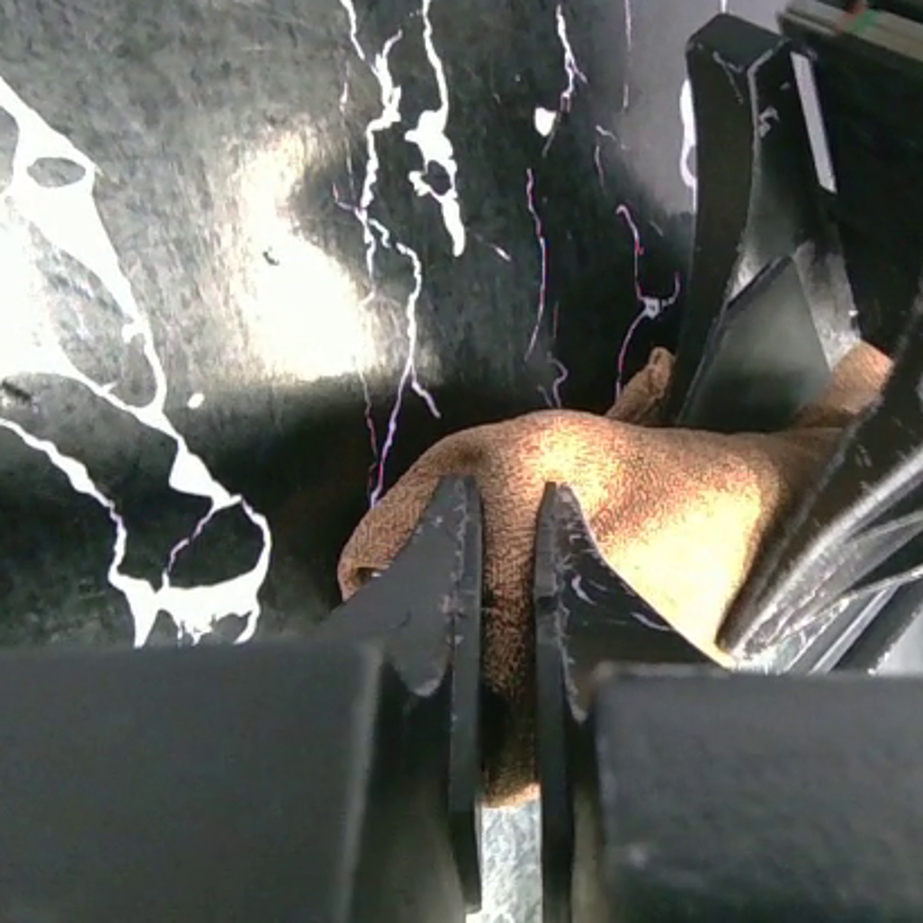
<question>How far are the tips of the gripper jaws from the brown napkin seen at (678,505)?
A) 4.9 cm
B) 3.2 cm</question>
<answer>B</answer>
